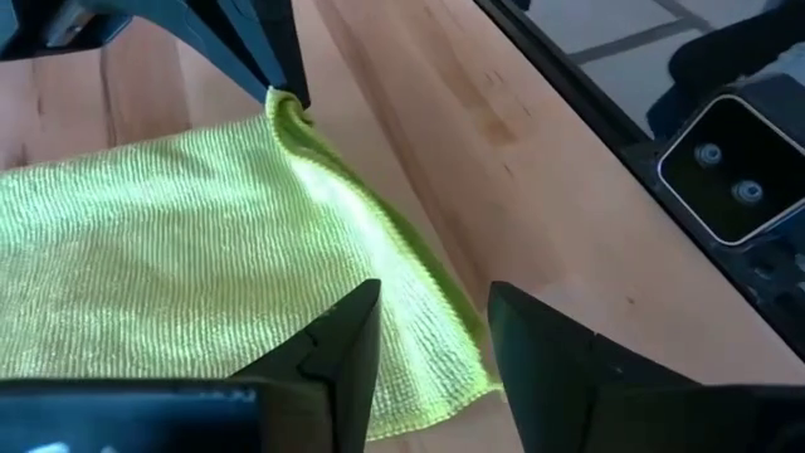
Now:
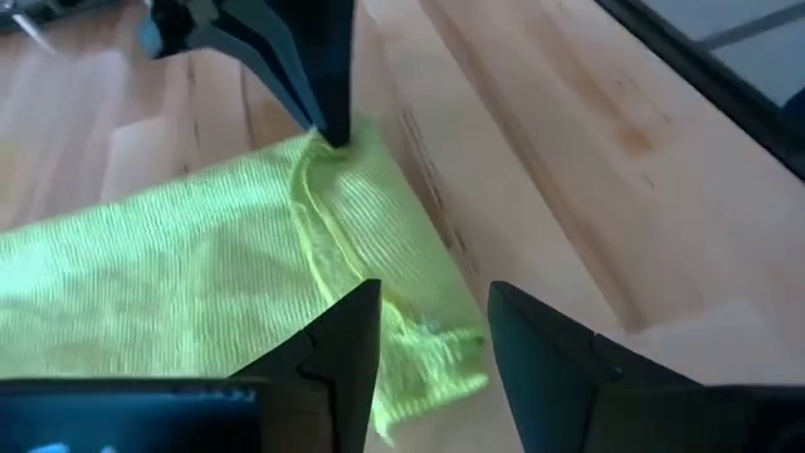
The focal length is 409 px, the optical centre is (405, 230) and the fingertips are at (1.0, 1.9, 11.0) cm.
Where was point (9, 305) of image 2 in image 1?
out of view
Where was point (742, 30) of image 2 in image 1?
[604, 49]
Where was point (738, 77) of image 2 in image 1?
[598, 88]
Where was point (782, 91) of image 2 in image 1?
[635, 105]
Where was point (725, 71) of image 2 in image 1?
[588, 82]
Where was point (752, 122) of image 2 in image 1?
[602, 126]
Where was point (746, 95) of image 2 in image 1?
[601, 103]
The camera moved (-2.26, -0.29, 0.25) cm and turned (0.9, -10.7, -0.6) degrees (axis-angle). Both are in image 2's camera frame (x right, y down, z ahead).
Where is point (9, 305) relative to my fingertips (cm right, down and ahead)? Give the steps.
Same point in image 1: out of view, so can't triangulate
Estimated depth ~ 18.4 cm
Right of the camera ~ -18.1 cm
Down from the camera ~ 3.4 cm
From the fingertips = (right, down, depth) - fingertips = (-18.1, 3.4, 18.4) - (1.0, 1.9, 11.0) = (-19.1, 1.5, 7.4) cm
If I closed now, would that point be between the fingertips? no
